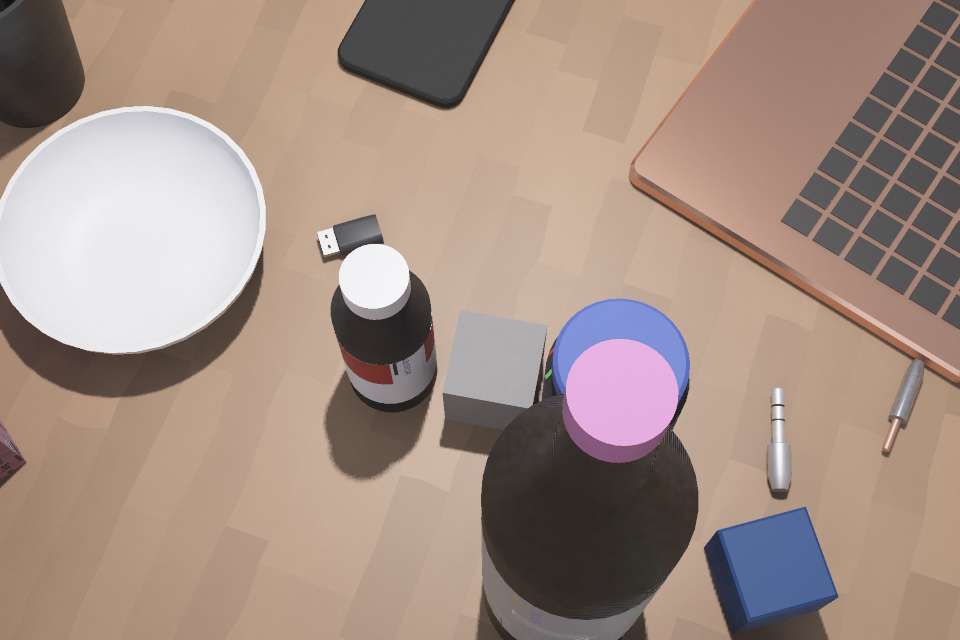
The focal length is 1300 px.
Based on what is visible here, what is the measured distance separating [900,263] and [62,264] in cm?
43.7

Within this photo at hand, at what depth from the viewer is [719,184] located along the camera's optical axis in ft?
2.268

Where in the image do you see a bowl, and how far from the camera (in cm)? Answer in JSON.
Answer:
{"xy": [130, 230], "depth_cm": 69.2}

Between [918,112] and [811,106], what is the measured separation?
0.058 m

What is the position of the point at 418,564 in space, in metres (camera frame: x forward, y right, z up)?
(0.631, -0.030, -0.119)

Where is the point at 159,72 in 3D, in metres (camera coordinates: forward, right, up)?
(0.732, -0.181, 0.140)

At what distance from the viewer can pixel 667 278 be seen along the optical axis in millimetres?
685

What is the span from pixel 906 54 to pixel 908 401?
0.201 metres

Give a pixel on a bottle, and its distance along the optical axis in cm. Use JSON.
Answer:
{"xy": [587, 501], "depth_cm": 39.9}

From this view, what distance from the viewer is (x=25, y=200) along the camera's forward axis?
67.4 centimetres

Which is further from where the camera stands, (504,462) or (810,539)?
(810,539)

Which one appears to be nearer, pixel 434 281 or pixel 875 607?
pixel 875 607

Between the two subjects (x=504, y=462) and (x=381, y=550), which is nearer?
(x=504, y=462)

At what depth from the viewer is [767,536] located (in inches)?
23.29

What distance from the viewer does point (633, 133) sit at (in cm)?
71.6

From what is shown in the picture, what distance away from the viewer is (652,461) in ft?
1.251

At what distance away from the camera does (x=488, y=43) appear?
73.0 cm

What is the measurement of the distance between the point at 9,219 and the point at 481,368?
10.12 inches

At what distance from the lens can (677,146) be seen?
700 mm
